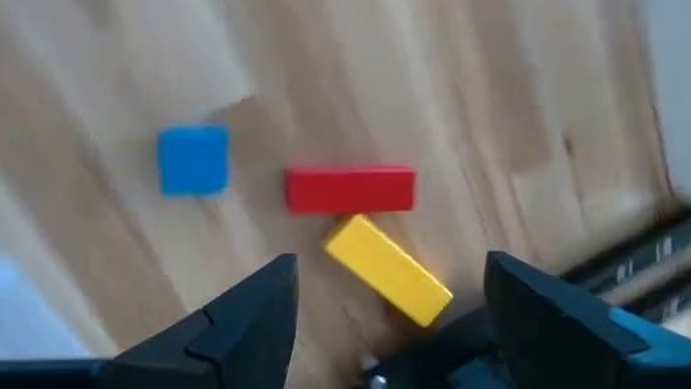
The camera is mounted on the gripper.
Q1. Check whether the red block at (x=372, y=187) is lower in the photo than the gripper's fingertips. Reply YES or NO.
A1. NO.

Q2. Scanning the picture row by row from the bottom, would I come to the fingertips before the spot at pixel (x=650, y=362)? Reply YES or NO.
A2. NO.

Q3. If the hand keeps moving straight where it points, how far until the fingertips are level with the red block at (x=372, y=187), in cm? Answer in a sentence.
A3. Looking down the gripper's axis, the fingertips are behind the red block at (x=372, y=187) by 14 centimetres.

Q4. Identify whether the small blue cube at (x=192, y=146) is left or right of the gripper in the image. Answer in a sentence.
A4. To grasp the small blue cube at (x=192, y=146), the jaws have to slide left.

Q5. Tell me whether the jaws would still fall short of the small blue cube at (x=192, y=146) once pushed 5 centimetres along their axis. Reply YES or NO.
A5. YES.

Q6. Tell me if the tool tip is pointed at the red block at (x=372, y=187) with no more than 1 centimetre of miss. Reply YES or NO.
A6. NO.

